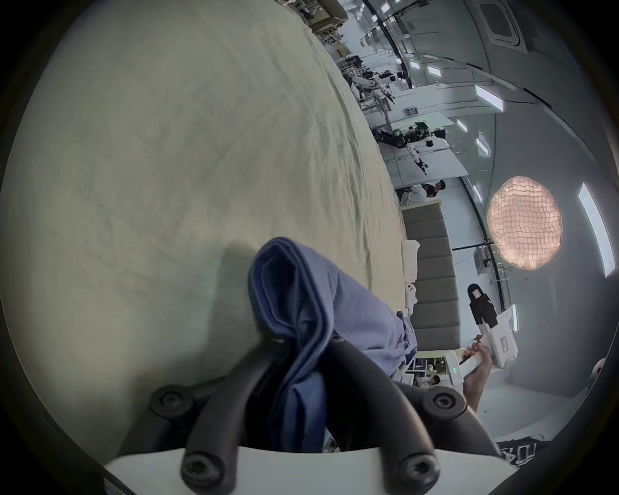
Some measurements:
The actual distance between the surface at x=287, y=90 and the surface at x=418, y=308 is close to 49 inches.
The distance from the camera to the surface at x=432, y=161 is 103 inches.
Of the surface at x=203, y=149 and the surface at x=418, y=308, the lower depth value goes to the surface at x=203, y=149.
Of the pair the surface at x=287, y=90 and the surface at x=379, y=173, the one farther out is the surface at x=379, y=173.
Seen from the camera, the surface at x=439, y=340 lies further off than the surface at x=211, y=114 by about 29 inches.
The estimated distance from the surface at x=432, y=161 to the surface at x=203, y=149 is 148 inches.
